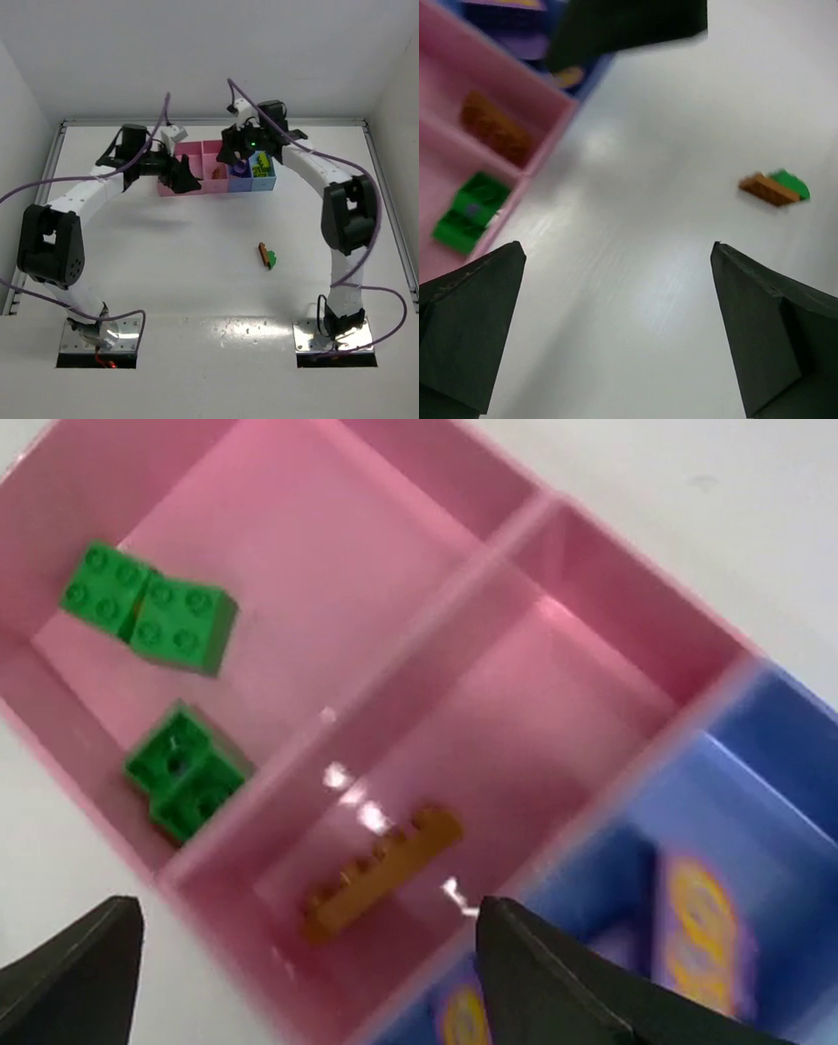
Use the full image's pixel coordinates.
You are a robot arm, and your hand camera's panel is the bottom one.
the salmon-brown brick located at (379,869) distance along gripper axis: 70 millimetres.
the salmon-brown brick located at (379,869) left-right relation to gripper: Right.
